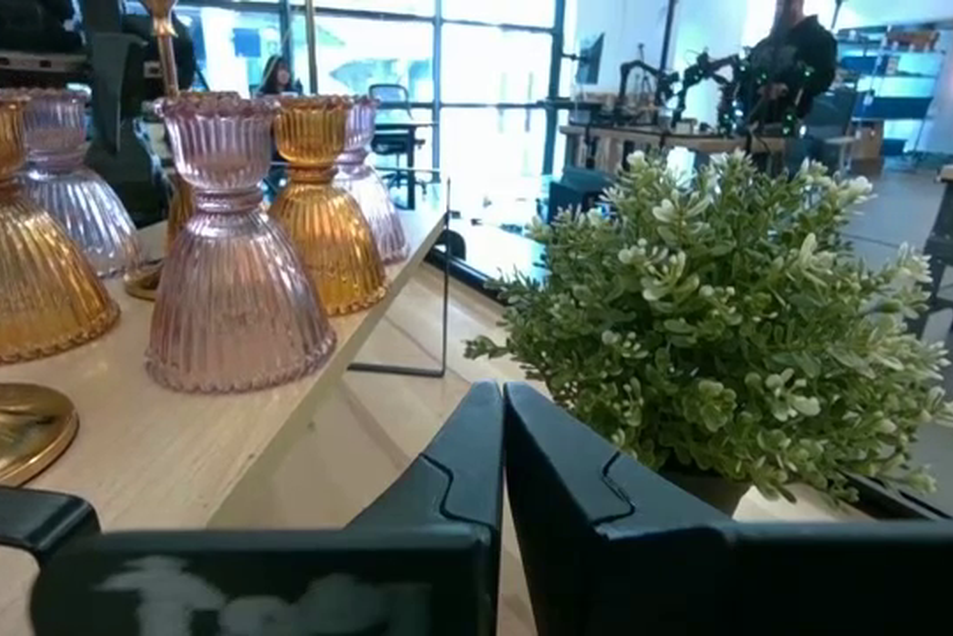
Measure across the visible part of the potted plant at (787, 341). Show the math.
Actual span: about 15.6 cm
Endpoints: (579, 214), (922, 424)
Apparent span = sqrt((922 - 579)^2 + (424 - 214)^2) = 402 px
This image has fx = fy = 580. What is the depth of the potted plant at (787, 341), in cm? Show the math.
Distance = focal length * actual span / apparent span = 580 * 15.6 / 402 = 22.5 cm
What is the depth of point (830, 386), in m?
0.214
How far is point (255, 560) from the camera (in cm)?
3.4
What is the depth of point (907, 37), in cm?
382.0
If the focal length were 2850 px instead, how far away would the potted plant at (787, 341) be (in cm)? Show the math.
Distance = focal length * actual span / apparent span = 2850 * 15.6 / 402 = 110.6 cm
